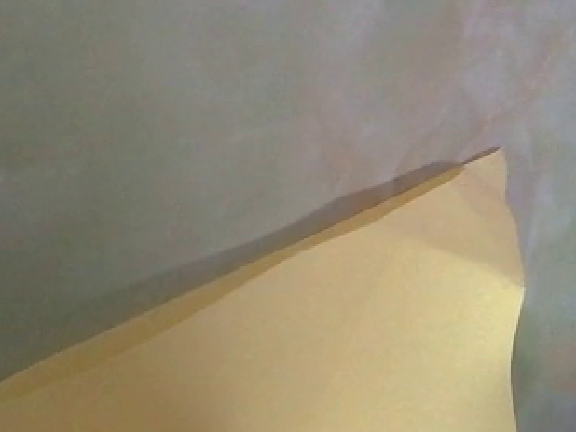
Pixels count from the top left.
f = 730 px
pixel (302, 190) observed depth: 9.2 cm.
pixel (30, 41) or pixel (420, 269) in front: Pixel (30, 41).
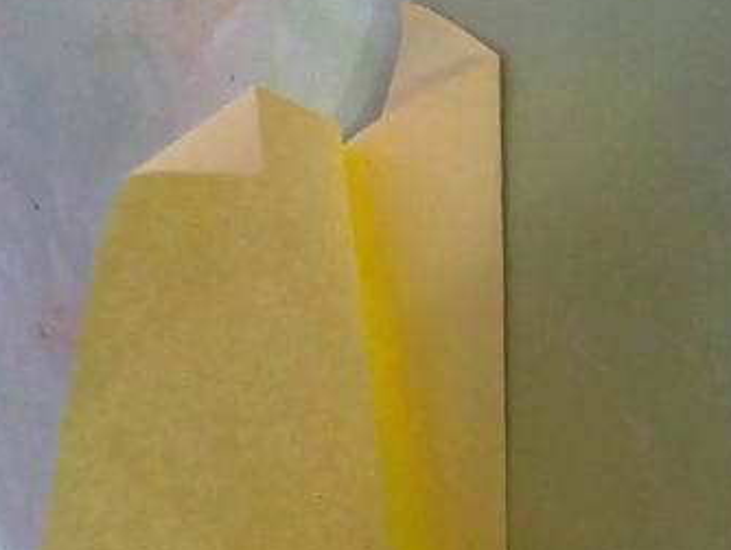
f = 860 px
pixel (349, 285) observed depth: 8.2 cm.
